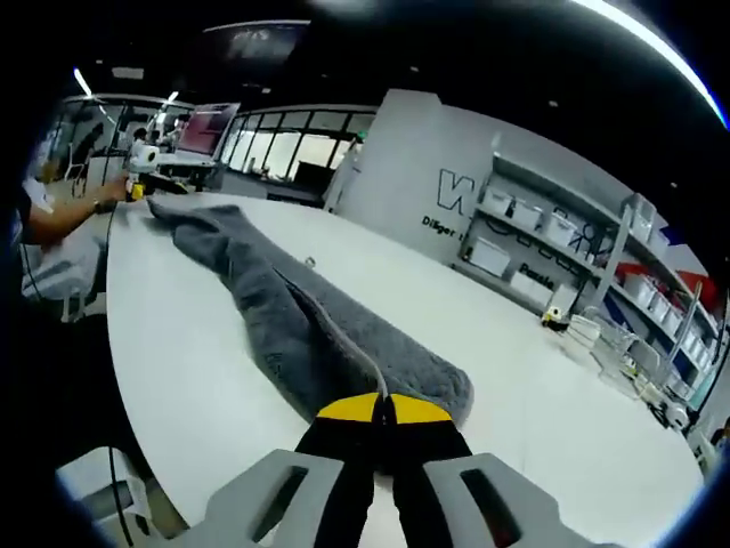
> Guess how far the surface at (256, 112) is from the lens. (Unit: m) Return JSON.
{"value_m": 4.538}
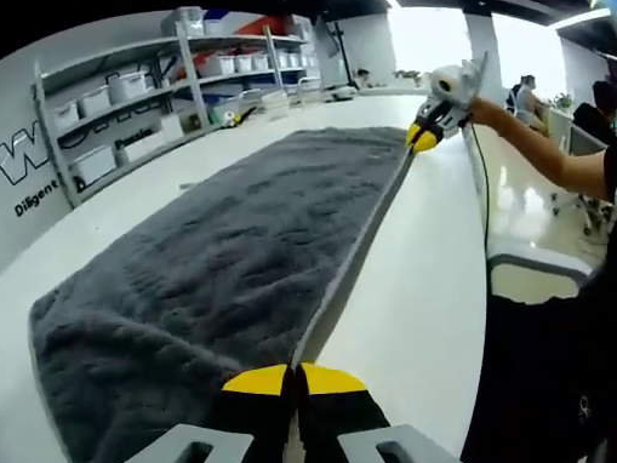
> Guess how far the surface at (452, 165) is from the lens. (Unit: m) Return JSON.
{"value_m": 0.330}
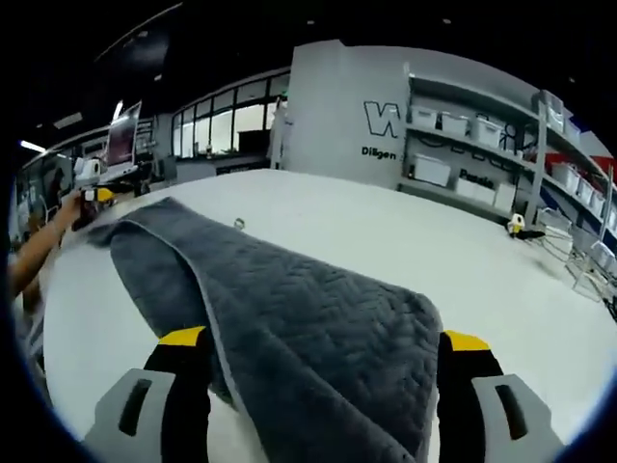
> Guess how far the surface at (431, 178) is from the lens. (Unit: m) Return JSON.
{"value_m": 1.877}
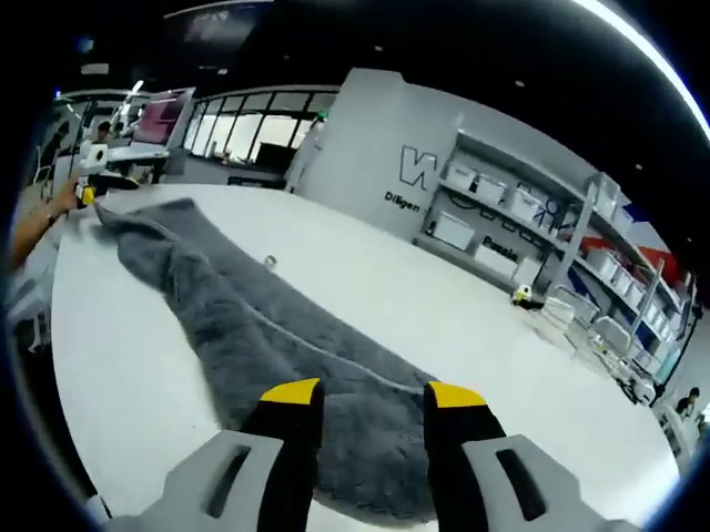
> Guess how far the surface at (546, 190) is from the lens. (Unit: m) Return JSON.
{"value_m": 1.994}
